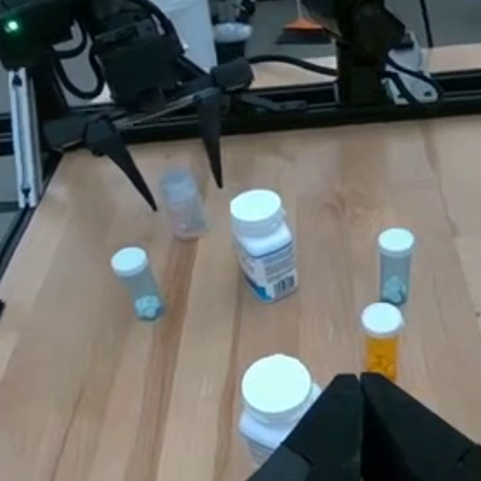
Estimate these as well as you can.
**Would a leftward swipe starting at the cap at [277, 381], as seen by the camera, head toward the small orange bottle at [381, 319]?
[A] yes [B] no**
B

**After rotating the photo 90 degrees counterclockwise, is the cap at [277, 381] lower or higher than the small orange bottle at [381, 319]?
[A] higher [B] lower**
B

